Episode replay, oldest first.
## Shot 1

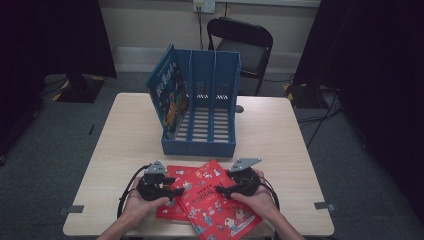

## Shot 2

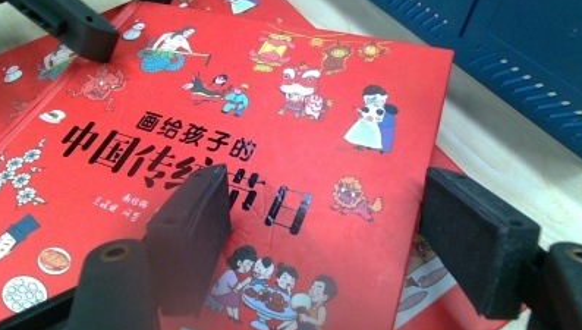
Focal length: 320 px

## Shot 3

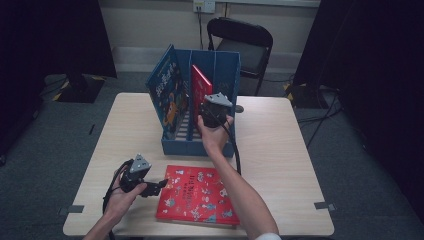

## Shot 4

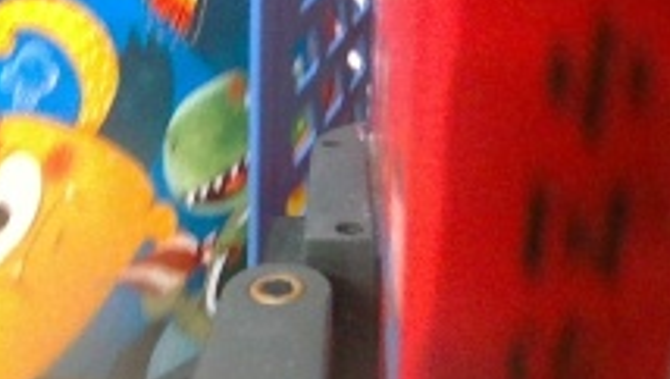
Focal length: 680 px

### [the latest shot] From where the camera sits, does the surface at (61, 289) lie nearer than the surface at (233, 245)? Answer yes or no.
yes

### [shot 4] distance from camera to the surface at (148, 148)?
~0.208 m

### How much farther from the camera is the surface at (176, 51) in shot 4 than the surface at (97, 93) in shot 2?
0.072 m

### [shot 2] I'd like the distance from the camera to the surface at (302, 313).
~0.079 m

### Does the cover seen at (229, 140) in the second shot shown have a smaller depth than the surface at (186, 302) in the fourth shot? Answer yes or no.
yes

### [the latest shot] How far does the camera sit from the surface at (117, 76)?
~0.192 m

